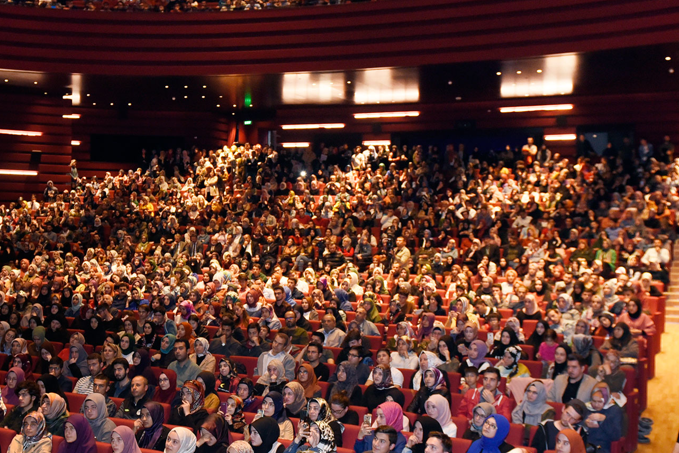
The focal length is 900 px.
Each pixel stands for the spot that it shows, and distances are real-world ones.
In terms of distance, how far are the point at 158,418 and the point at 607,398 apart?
296cm

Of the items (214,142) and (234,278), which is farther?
(214,142)

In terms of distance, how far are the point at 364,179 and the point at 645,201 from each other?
4513 mm

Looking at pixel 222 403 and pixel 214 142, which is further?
pixel 214 142

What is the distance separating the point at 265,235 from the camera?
13494mm

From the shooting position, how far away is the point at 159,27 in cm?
1532

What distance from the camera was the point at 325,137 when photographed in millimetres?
21072

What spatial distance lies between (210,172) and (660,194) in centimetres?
795

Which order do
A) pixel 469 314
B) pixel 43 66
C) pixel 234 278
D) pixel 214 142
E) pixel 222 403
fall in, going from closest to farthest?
pixel 222 403
pixel 469 314
pixel 234 278
pixel 43 66
pixel 214 142

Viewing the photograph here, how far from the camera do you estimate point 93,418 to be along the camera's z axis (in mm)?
5344

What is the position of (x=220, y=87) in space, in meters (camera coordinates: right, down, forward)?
(-2.24, -2.61, 16.81)

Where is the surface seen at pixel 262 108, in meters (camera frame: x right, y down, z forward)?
(-1.80, -2.73, 20.81)

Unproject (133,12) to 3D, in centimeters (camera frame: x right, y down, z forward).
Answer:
(-357, -370, 1530)

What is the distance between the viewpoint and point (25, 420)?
17.2ft

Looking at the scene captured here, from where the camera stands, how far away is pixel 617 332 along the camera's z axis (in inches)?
322

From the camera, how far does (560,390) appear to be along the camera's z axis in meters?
6.75

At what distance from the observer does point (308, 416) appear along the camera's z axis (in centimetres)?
547

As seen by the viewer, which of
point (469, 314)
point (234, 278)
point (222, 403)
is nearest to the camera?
point (222, 403)

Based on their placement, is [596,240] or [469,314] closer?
[469,314]

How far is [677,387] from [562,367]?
6.59 ft

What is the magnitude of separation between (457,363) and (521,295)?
3.05 metres

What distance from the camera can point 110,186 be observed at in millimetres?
16969

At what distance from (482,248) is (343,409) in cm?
620
